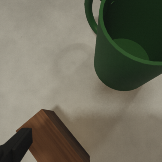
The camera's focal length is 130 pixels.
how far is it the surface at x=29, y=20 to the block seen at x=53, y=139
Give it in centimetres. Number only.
19.7
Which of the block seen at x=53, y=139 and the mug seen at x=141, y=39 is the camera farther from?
mug
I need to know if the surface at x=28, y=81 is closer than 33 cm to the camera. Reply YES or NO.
YES
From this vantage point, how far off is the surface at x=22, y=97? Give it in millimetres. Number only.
195
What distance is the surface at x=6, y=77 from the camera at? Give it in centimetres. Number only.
20.4
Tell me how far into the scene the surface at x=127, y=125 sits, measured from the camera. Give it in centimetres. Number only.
17.7
